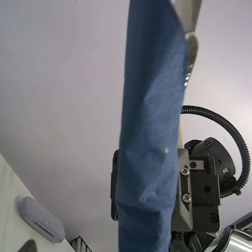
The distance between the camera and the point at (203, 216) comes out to 18.7 centimetres.
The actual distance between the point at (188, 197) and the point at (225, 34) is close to 57.7 centimetres.
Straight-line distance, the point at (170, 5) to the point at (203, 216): 17.1 centimetres.
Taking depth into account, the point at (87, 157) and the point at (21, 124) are 21.8 centimetres apart.
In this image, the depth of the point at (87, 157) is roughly 63.8 centimetres.
